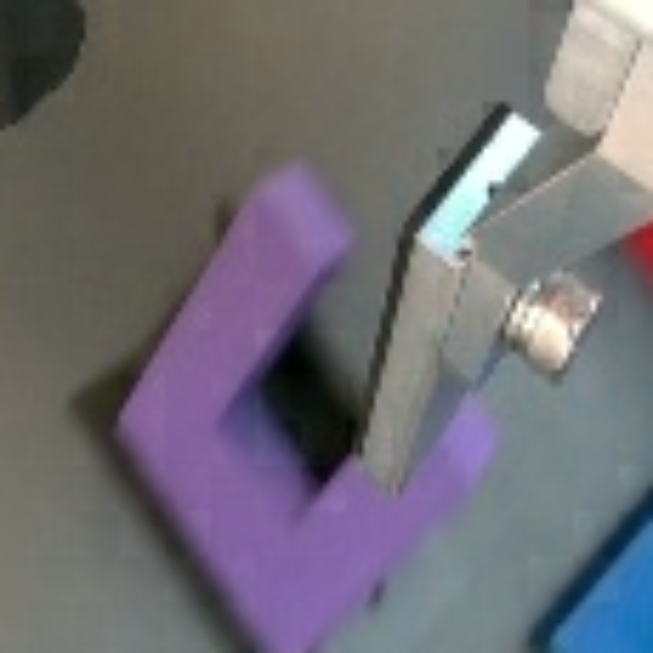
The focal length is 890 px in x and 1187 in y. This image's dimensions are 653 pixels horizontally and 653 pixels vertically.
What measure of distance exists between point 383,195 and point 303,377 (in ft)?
0.239

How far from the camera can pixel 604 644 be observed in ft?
1.123

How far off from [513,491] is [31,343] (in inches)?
8.22

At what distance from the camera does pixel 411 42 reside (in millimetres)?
408

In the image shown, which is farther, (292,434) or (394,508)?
(292,434)

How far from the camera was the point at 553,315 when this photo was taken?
122 millimetres

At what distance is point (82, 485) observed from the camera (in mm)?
367

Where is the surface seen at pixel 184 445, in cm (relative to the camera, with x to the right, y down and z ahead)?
(-5.3, 3.3, 32.8)

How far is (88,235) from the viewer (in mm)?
385

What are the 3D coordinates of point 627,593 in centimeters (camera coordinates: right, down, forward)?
(10.8, 7.4, 34.6)

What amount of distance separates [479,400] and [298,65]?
0.134 m

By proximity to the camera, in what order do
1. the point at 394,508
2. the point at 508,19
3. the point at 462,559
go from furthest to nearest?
the point at 508,19 > the point at 462,559 > the point at 394,508

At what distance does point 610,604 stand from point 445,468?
0.098m

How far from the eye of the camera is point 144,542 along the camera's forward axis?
0.365 meters

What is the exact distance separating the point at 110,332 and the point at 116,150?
2.45 inches

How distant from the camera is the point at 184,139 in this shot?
0.394 m

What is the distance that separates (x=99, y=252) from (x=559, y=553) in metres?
0.214

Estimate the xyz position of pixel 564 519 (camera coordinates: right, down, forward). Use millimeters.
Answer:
(94, 59, 379)

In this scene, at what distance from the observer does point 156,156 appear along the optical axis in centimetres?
39.2

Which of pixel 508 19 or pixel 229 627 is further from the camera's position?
pixel 508 19

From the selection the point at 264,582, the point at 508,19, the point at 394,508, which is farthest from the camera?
the point at 508,19

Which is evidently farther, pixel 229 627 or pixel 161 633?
pixel 161 633

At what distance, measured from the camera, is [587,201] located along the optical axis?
0.344ft
